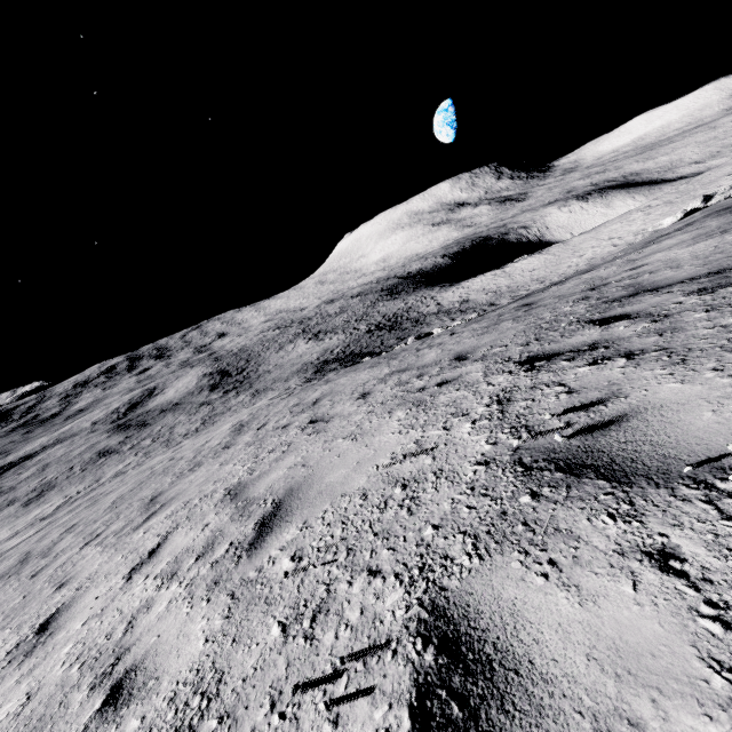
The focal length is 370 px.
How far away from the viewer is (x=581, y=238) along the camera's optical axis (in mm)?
46688

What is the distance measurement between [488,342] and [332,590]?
200 inches

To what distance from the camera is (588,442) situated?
1.97m

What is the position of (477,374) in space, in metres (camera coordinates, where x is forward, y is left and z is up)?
(4.51, -1.37, -0.11)

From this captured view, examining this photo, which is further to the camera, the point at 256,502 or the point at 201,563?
the point at 256,502

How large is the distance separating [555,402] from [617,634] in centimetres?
182

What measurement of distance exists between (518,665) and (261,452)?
5.91 m

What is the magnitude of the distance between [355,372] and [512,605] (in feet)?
34.5

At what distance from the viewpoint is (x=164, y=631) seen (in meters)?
2.38

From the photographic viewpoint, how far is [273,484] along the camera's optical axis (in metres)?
4.26

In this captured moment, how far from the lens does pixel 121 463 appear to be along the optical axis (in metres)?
31.6

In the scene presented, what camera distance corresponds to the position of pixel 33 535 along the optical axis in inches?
576

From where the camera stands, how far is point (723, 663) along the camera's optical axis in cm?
86

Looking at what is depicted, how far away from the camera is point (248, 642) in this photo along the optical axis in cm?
182

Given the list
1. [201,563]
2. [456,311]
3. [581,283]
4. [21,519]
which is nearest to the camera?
[201,563]

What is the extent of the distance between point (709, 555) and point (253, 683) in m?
1.75

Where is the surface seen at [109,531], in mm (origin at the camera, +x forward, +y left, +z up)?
(6855, 4810, -3096)

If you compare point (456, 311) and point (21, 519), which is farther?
point (456, 311)

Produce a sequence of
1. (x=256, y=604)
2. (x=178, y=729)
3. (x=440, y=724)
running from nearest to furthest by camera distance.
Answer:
(x=440, y=724), (x=178, y=729), (x=256, y=604)

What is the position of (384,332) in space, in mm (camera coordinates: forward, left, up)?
(49938, -2575, 4604)

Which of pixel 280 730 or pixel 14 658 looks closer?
pixel 280 730

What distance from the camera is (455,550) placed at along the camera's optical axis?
5.53 feet

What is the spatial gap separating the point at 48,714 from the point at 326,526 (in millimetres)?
1947
